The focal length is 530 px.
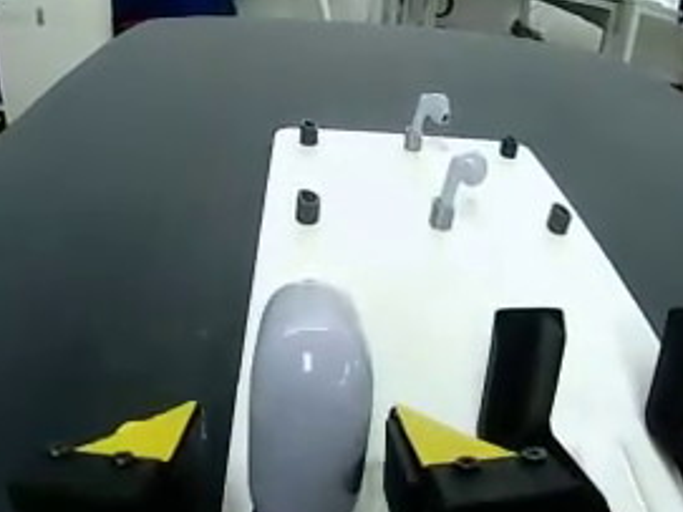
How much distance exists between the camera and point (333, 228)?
9.15 inches

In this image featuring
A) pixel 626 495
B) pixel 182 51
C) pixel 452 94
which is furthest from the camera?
pixel 182 51

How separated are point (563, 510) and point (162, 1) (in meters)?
2.819

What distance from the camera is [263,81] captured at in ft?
1.343

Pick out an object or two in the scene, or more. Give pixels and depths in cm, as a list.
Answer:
- pale earbud case [311, 372]: 9.0 cm
- earbuds [457, 175]: 22.6 cm

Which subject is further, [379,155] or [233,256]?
[379,155]

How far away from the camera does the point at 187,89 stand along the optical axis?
386 mm

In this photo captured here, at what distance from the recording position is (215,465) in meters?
0.142

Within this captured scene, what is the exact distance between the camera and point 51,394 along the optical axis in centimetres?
15.4

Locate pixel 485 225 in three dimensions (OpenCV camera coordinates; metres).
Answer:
(0.068, -0.013, 0.244)

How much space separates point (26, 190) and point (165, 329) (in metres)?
0.141

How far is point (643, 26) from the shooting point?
2846 mm

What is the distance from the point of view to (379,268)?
0.212m

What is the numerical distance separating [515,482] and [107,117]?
349 mm

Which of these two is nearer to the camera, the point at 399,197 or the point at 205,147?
the point at 399,197

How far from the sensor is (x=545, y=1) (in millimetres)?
2466

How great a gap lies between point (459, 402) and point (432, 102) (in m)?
0.178

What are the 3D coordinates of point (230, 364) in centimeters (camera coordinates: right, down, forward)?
(-3.7, 3.7, 17.6)
